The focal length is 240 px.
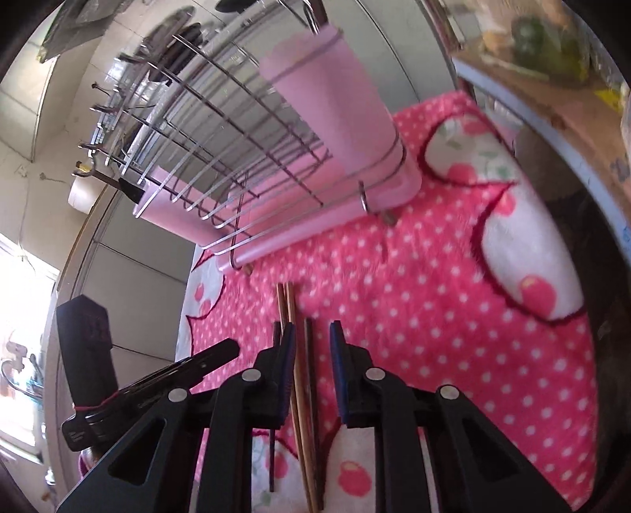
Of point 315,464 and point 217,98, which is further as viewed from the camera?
point 217,98

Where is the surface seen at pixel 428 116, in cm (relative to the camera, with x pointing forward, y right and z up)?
(22.8, 13.7, 18.3)

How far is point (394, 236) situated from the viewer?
8.40 inches

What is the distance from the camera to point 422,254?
188mm

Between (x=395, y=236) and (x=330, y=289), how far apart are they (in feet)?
0.26

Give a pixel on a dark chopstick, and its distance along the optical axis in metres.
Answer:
(310, 355), 0.211 metres

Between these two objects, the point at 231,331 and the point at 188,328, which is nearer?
the point at 231,331

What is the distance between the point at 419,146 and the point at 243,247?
23.6 centimetres

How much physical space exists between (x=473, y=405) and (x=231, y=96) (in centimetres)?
94.2

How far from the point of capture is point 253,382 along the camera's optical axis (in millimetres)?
75

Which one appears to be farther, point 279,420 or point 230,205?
point 230,205

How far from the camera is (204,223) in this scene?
0.858 feet

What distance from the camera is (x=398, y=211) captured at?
221 mm

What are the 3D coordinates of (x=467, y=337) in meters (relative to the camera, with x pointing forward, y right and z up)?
(0.141, 0.107, -0.049)

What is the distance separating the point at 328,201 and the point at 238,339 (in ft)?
0.64

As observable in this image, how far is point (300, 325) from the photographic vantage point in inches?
9.18

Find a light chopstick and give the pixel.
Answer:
(298, 374)

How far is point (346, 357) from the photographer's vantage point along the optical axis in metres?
0.09

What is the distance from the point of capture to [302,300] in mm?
244
